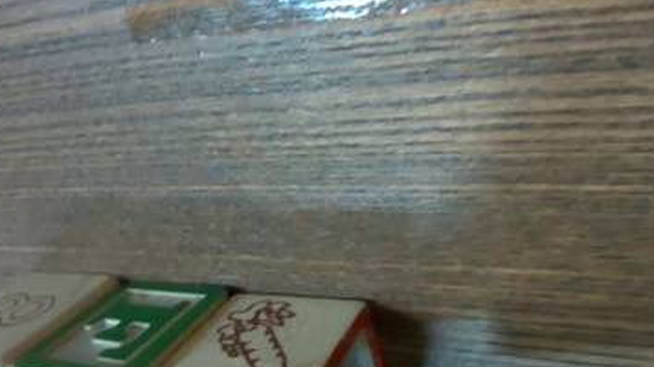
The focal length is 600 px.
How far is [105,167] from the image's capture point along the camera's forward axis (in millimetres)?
125

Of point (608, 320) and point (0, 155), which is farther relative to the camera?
point (0, 155)

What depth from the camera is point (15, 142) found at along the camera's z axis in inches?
5.29

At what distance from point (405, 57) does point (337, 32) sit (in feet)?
0.037

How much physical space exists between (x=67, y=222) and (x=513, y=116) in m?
0.101

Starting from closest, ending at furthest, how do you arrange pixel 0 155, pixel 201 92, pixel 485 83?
pixel 485 83 → pixel 201 92 → pixel 0 155

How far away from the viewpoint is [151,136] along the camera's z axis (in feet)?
0.380

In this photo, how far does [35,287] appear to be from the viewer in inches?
5.55

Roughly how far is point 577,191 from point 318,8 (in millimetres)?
47

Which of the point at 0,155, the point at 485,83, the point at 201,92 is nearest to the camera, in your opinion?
the point at 485,83

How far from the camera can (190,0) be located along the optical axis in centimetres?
10.0

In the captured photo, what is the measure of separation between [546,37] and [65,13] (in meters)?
0.084

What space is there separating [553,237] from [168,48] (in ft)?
0.232

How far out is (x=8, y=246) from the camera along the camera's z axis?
0.152m

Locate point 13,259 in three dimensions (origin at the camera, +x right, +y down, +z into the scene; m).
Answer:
(-0.074, 0.018, 0.153)

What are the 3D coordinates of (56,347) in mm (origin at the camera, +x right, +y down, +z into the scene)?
(-49, 30, 117)

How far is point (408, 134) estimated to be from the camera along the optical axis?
9.1 centimetres

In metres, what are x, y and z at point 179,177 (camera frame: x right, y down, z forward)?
(-0.027, -0.001, 0.117)

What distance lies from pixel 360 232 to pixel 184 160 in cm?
3.6

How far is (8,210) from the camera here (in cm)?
14.6

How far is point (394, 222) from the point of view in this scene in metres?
0.099

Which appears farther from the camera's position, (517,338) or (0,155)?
(0,155)

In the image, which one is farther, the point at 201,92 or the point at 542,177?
the point at 201,92
